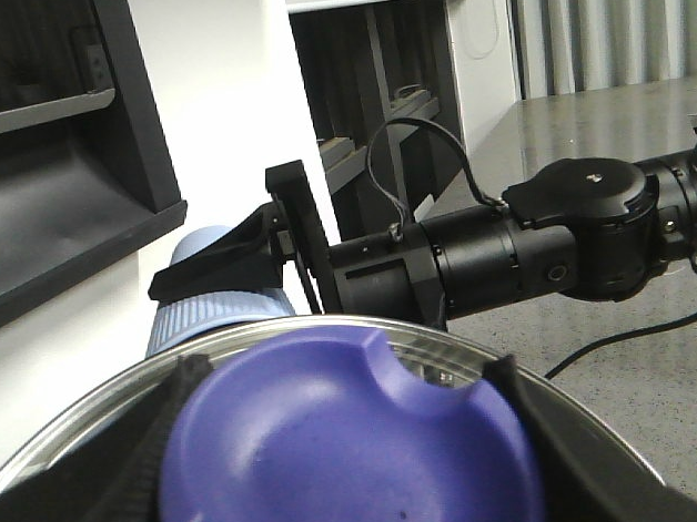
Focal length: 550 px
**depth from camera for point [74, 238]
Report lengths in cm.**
Somewhere near 42.3 centimetres.

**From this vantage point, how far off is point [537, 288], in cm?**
28.1 centimetres.

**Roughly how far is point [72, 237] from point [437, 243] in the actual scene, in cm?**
About 29.5 centimetres apart.

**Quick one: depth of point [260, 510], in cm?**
It's about 7.9 centimetres away.

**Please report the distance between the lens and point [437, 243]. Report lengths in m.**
0.276 metres.

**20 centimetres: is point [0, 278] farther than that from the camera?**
yes

